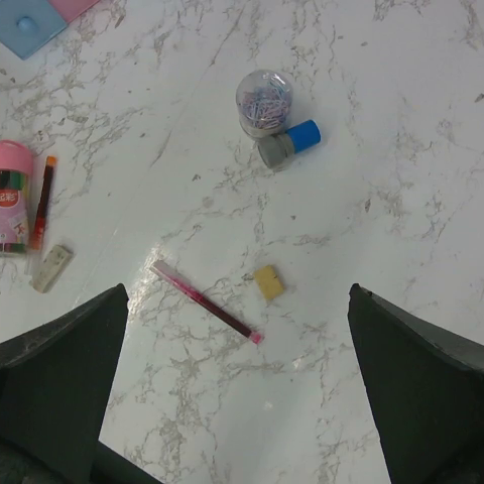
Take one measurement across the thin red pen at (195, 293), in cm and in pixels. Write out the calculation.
Physical span ~ 14.2 cm
Edges: (155, 263), (259, 342)
Apparent span = sqrt((259 - 155)**2 + (342 - 263)**2) = 131 px
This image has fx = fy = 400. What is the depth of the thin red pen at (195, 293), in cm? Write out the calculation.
Distance from the camera = focal length * physical span / apparent span = 400 * 14.2 / 131 = 43.4 cm
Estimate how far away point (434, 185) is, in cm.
42.2
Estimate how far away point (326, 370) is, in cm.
40.4
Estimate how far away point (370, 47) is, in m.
0.453
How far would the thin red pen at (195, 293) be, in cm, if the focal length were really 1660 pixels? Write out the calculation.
Distance from the camera = focal length * physical span / apparent span = 1660 * 14.2 / 131 = 179.9 cm
